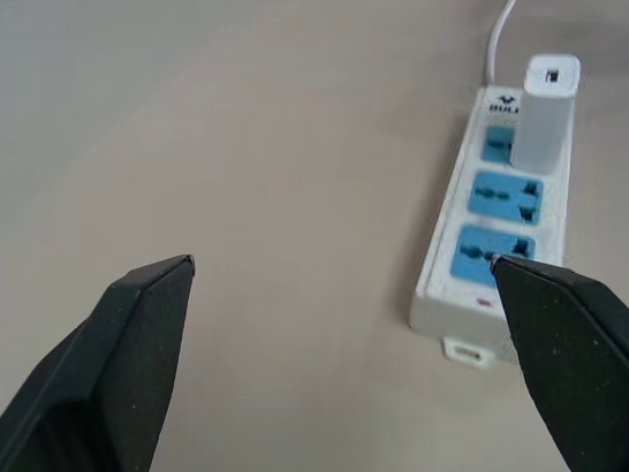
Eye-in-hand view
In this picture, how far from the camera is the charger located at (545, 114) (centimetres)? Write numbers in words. twenty-two centimetres
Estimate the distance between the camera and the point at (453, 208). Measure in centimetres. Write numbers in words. twenty-three centimetres
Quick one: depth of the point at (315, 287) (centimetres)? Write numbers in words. twenty-four centimetres
